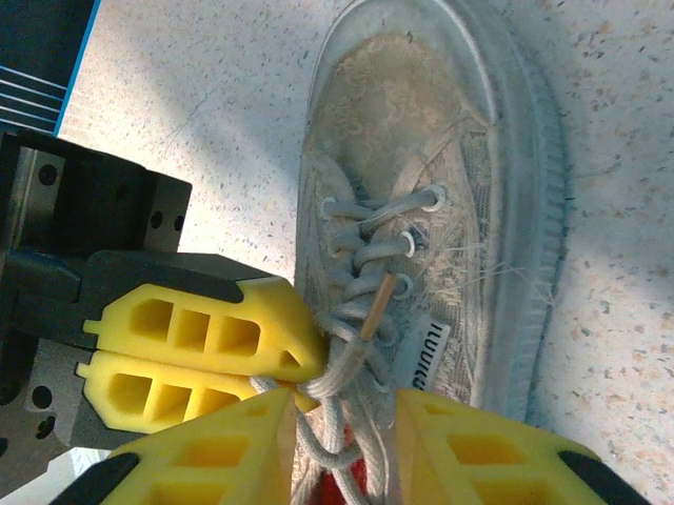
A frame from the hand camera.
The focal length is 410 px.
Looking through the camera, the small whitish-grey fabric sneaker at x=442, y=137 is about 13.2 cm away.
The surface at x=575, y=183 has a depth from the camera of 14.8 cm.
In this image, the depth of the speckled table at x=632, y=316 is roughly 13.4 cm.
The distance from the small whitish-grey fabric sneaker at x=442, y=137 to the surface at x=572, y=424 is 10.9 cm.
